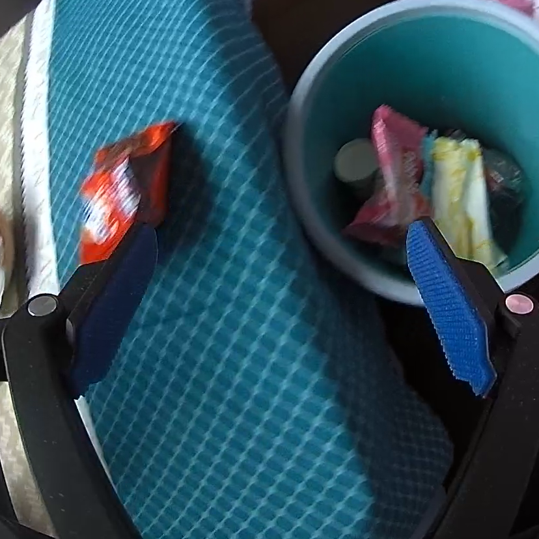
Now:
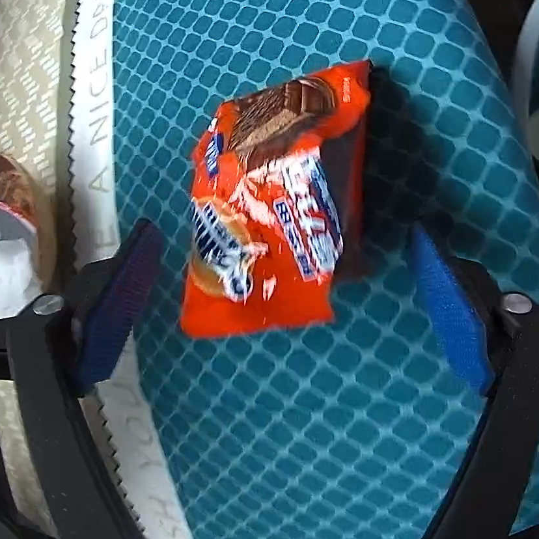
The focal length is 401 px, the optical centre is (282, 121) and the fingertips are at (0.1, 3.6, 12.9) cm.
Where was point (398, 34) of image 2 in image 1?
[193, 104]
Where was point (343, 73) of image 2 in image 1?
[156, 129]
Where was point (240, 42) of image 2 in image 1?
[117, 118]
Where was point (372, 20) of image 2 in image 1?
[181, 98]
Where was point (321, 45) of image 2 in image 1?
[156, 115]
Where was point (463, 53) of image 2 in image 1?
[223, 112]
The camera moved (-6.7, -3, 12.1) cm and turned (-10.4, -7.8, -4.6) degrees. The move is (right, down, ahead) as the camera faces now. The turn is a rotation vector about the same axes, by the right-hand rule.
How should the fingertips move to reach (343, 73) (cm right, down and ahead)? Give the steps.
Match in image 1: (156, 129)
Lens distortion: too large to triangulate
Depth ≈ 13.6 cm
Right of the camera = (x − centre x) × depth ÷ focal length = (343 − 282) × 13.6 ÷ 401 = 2.1 cm
Down from the camera = (y − centre y) × depth ÷ focal length = (73 − 121) × 13.6 ÷ 401 = -1.6 cm
Offset = (right, down, depth) − fingertips = (2.1, -1.6, 13.6) − (0.1, 3.6, 12.9) = (2.0, -5.2, 0.7) cm
Between the fingers? no
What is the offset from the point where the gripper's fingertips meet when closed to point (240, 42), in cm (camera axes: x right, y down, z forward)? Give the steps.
Match in image 1: (117, 118)
Lens distortion: too large to triangulate
Depth ≈ 18.6 cm
Right of the camera = (x − centre x) × depth ÷ focal length = (240 − 282) × 18.6 ÷ 401 = -1.9 cm
Down from the camera = (y − centre y) × depth ÷ focal length = (42 − 121) × 18.6 ÷ 401 = -3.7 cm
Offset = (right, down, depth) − fingertips = (-1.9, -3.7, 18.6) − (0.1, 3.6, 12.9) = (-2.0, -7.3, 5.7) cm
Between the fingers? no
